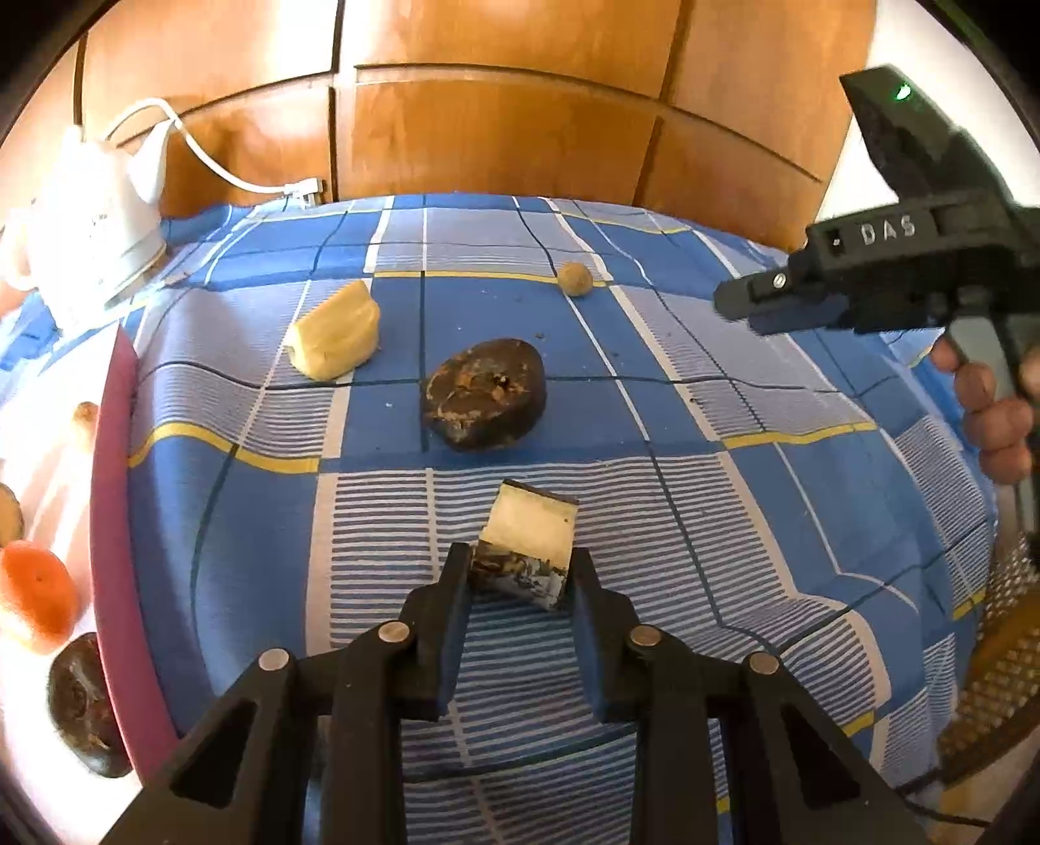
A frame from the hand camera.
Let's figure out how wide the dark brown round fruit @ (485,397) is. About 4.6 centimetres.
